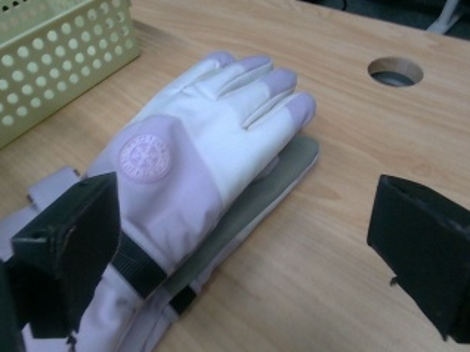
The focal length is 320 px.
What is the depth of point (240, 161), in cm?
18.1
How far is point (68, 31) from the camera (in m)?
0.30
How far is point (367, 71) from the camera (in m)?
0.32
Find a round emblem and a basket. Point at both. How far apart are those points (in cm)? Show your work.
Round emblem: pixel (147, 153), depth: about 17.7 cm
Basket: pixel (42, 48), depth: about 28.6 cm
Difference in the image plane: about 15.6 cm
Depth difference = 28.6 - 17.7 = 10.9 cm
Distance = sqrt(difference in the image plane^2 + depth difference^2) = sqrt(15.6^2 + 10.9^2) = 19.0 cm
